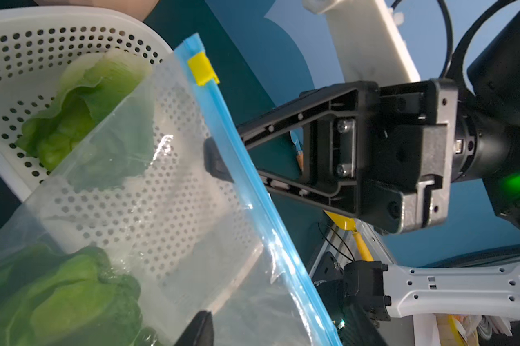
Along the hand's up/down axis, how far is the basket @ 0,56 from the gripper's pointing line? up: 48 millimetres
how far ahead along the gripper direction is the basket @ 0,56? 223 millimetres
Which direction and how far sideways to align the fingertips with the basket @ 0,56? left: 277 millimetres
